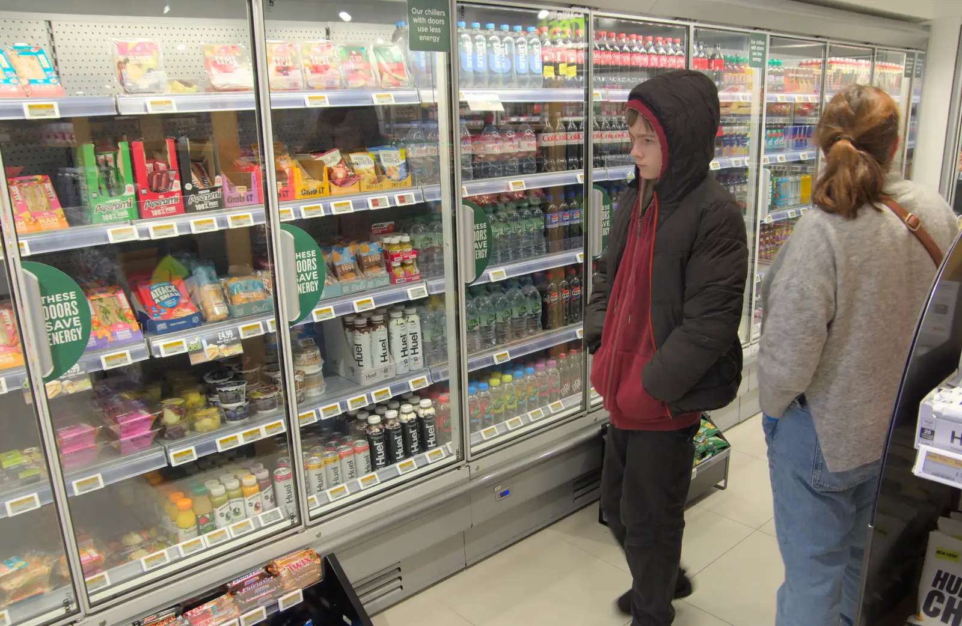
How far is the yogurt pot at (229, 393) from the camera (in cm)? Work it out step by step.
Endpoints: (216, 390), (245, 390)
Real size ≈ 11.1 cm
Apparent size = 245 − 216 = 29 px
Focal length ≈ 680 px
Distance from the camera = focal length × real size / apparent size = 680 × 11.1 / 29 = 260.3 cm
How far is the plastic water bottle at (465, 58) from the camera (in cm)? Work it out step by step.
Endpoints: (464, 21), (467, 87)
Real size ≈ 29.5 cm
Apparent size = √((467 − 464)² + (87 − 21)²) = 66 px
Distance from the camera = focal length × real size / apparent size = 680 × 29.5 / 66 = 303.9 cm
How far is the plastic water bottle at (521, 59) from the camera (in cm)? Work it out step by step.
Endpoints: (520, 25), (522, 87)
Real size ≈ 29.0 cm
Apparent size = √((522 − 520)² + (87 − 25)²) = 62 px
Distance from the camera = focal length × real size / apparent size = 680 × 29.0 / 62 = 318.1 cm
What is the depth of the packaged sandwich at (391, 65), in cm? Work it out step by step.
Endpoints: (386, 43), (396, 88)
Real size ≈ 18.5 cm
Apparent size = √((396 − 386)² + (88 − 43)²) = 46 px
Distance from the camera = focal length × real size / apparent size = 680 × 18.5 / 46 = 273.5 cm
